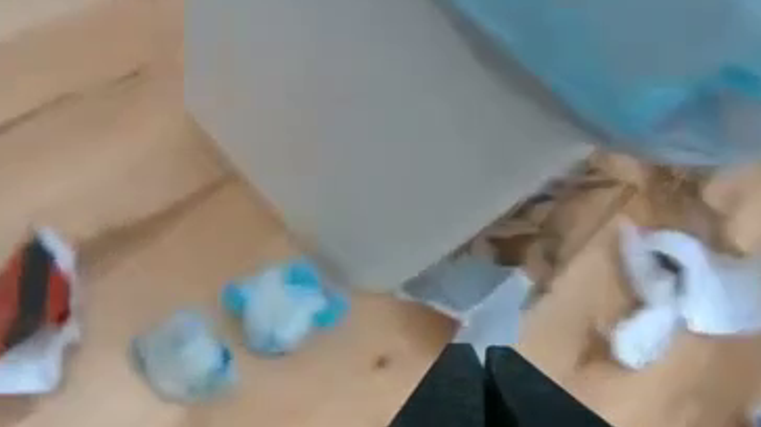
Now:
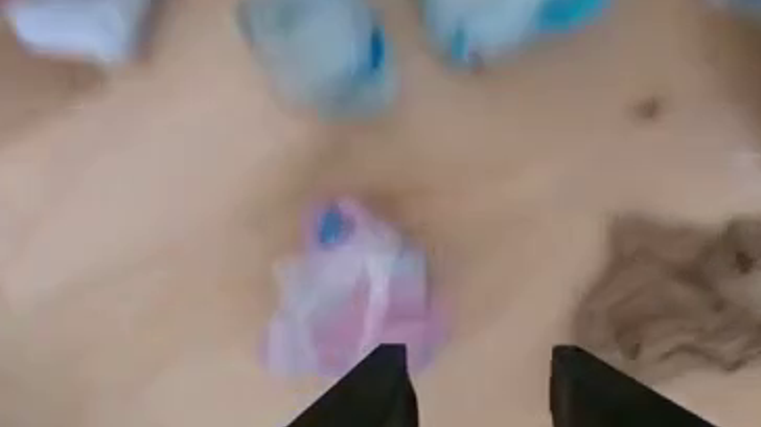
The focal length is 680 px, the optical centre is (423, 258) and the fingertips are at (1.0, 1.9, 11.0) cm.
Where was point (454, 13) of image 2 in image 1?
[264, 327]
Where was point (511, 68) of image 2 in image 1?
[302, 353]
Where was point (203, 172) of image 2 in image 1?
out of view
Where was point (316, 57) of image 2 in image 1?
[193, 364]
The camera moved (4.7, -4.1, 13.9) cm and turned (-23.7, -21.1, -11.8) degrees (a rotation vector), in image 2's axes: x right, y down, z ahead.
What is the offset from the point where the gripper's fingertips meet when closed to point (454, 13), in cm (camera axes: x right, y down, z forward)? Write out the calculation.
In image 1: (264, 327)
Lens distortion: small
Without the rotation = (264, 327) rotated by (23.7, 21.1, 11.8) degrees = (538, 29)
Disparity in x = 538 - 454 = 84 px
Pixels from centre = 538 - 423 = 115 px
Depth = (focal length * move right - pixels from centre * move ahead) / disparity = (680 * 4.7 - 115 * 13.9) / 84 = (3196 - 1598.5) / 84 = 1597.5 / 84 = 19.0 cm
Right of the camera = (x - centre x) * depth / focal length = (454 - 423) * 19.0 / 680 = 0.9 cm
Down from the camera = (y - centre y) * depth / focal length = (13 - 258) * 19.0 / 680 = -6.8 cm
Offset = (right, down, depth) - fingertips = (0.9, -6.8, 19.0) - (1.0, 1.9, 11.0) = (-0.1, -8.7, 8.0) cm
Would the fingertips close on that exact spot? no
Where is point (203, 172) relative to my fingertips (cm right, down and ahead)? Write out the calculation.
In image 1: out of view, so can't triangulate
Estimated depth ≈ 21.7 cm
Right of the camera = (x - centre x) * depth / focal length = (203 - 423) * 21.7 / 680 = -7.0 cm
Down from the camera = (y - centre y) * depth / focal length = (172 - 258) * 21.7 / 680 = -2.7 cm
Offset = (right, down, depth) - fingertips = (-7.0, -2.7, 21.7) - (1.0, 1.9, 11.0) = (-8.0, -4.6, 10.7) cm
Would the fingertips close on that exact spot? no
